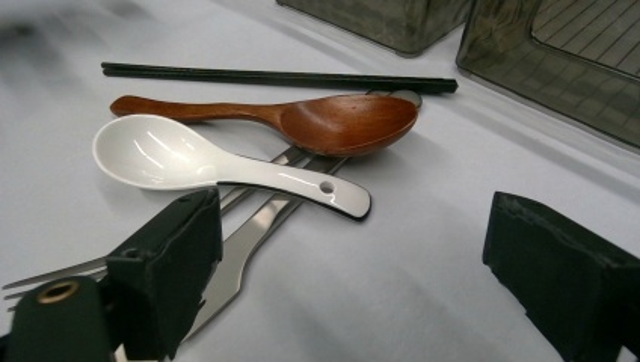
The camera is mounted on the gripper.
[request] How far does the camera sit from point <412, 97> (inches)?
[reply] 7.2 inches
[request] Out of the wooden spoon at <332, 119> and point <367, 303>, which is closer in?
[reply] point <367, 303>
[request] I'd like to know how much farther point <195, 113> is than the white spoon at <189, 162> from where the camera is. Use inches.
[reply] 0.9 inches
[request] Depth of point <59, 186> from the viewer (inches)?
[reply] 6.8 inches
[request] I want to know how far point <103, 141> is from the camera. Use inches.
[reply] 6.2 inches
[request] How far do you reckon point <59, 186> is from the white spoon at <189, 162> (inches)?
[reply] 3.0 inches
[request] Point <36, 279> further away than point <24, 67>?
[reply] no
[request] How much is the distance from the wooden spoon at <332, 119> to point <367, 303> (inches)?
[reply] 3.3 inches
